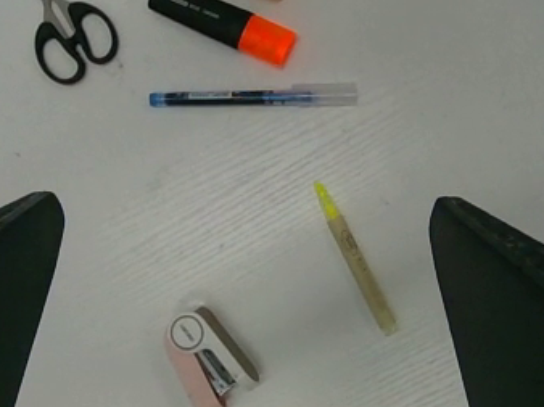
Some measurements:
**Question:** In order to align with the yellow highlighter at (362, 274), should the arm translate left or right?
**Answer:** Right

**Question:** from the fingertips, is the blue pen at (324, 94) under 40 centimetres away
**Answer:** Yes

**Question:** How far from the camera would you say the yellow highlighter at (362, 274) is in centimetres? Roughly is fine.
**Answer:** 40 centimetres

